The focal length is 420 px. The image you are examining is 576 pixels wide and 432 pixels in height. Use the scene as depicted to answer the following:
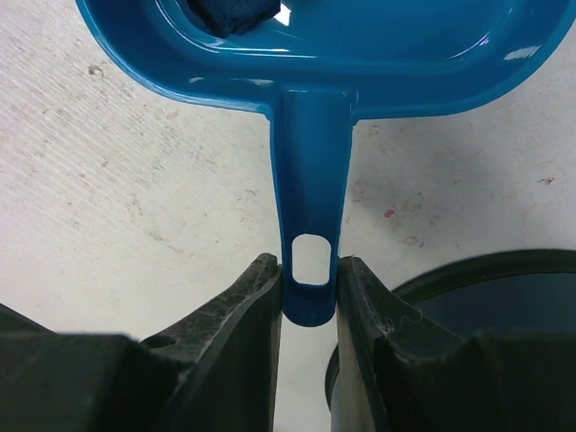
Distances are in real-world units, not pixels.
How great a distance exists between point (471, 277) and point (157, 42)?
0.180 metres

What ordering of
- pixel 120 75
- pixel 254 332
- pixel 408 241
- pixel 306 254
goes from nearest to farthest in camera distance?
pixel 254 332 < pixel 306 254 < pixel 120 75 < pixel 408 241

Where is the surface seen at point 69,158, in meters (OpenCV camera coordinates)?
(-0.107, -0.028, 0.211)

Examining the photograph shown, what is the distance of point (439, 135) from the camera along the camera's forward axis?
0.182 meters

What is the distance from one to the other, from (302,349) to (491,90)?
8.24 inches

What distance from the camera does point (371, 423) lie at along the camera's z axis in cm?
7.1

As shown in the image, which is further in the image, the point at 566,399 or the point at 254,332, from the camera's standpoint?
the point at 254,332

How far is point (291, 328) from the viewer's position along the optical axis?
26.0cm

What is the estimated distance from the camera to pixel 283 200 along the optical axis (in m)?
0.126

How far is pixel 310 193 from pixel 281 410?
23.9 cm

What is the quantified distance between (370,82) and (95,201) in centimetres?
16.7

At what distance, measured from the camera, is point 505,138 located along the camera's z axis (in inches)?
7.06

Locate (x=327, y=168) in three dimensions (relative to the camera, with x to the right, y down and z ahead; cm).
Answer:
(1.2, -1.4, 12.0)

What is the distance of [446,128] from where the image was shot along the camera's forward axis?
180 millimetres

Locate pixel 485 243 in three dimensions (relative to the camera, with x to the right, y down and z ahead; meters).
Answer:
(0.103, 0.015, 0.210)

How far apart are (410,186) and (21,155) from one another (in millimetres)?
191

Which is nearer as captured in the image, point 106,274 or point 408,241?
point 408,241

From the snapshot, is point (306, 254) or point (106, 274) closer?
point (306, 254)

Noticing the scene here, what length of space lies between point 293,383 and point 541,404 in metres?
0.280

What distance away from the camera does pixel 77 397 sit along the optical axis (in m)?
0.032

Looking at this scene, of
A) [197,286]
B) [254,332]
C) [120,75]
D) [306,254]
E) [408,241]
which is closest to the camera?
[254,332]

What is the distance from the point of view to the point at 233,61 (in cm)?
11.8

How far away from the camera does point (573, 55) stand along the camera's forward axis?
0.158 m
